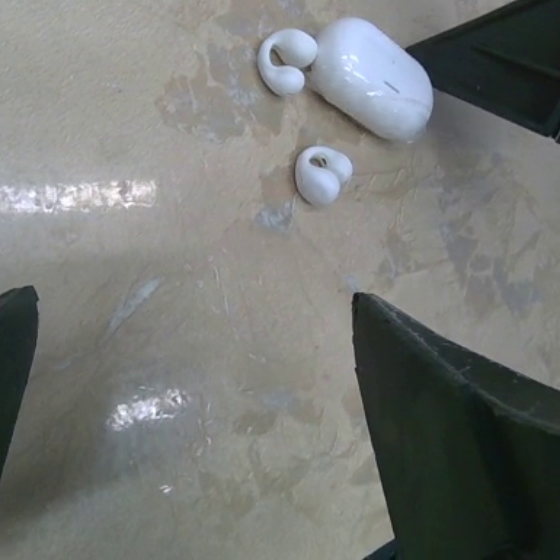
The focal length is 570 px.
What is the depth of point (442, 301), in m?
0.277
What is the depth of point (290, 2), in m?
0.249
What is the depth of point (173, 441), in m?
0.187
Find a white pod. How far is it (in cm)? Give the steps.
Pixel: (322, 168)
Edges: (297, 160), (342, 188)
Size in pixels = √((342 − 297)² + (188 − 160)²) = 53 px
Real size ≈ 2.1 cm
Distance = focal length × real size ÷ size in pixels = 570 × 2.1 ÷ 53 = 22.6 cm
